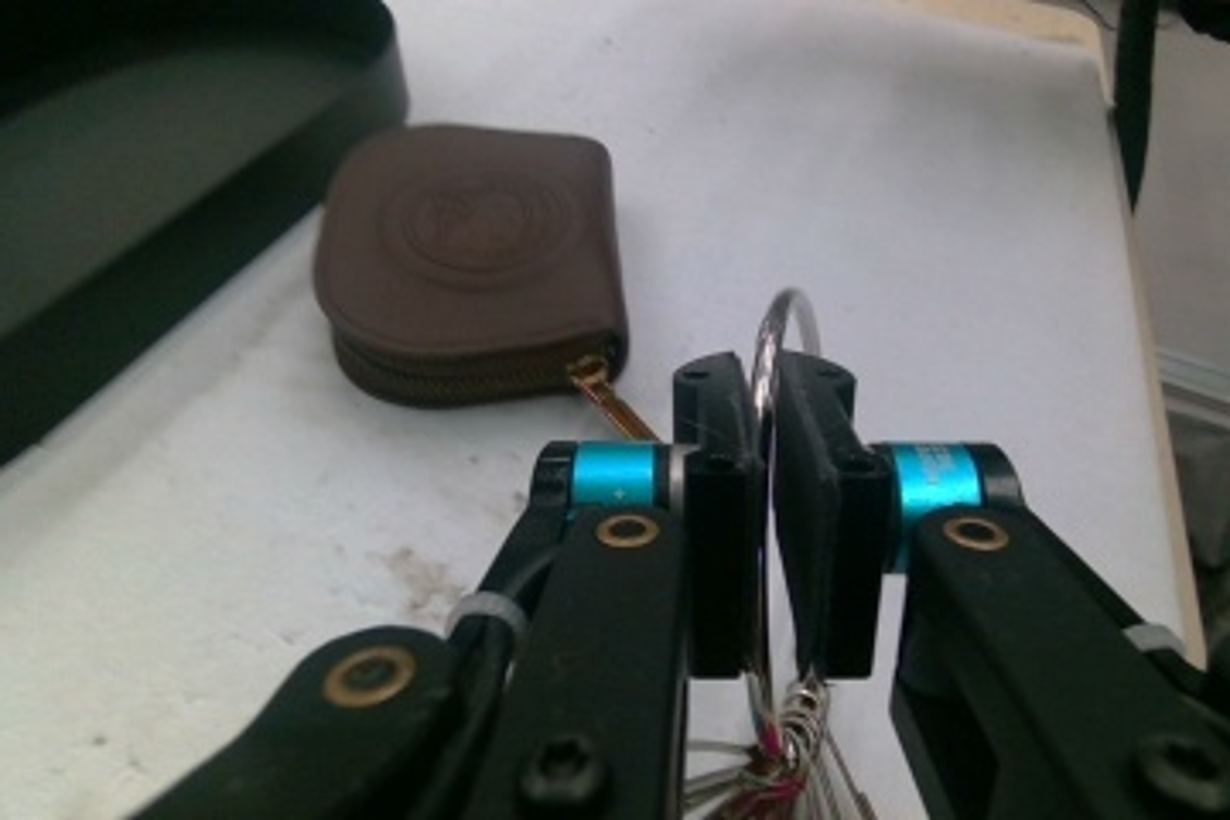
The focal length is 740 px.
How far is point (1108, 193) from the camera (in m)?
0.311
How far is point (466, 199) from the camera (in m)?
0.223
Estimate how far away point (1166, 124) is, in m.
1.776
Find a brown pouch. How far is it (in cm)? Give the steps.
Location: (466, 264)
Opposite edges: (314, 279), (617, 247)
Apparent size = √((617 - 314)² + (279 - 247)²) = 305 px
Actual size ≈ 8.3 cm
Depth = focal length · actual size / apparent size = 740 · 8.3 / 305 = 20.1 cm
